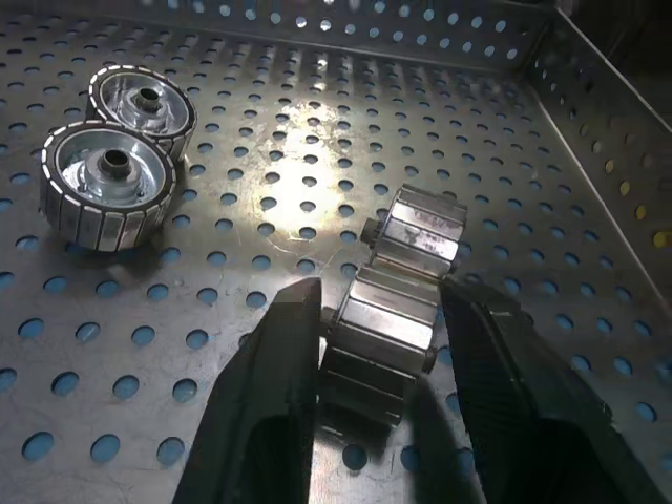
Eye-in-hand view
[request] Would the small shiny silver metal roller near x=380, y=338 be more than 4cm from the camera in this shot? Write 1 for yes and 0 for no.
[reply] 1
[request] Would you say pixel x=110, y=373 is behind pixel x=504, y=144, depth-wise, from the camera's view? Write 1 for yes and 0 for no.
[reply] 0
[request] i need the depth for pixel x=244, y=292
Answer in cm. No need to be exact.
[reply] 13
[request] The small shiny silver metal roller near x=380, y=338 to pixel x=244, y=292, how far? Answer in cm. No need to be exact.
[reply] 5
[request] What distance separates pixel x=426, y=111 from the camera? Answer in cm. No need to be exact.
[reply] 22
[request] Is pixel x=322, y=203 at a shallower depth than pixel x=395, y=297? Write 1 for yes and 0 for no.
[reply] 0
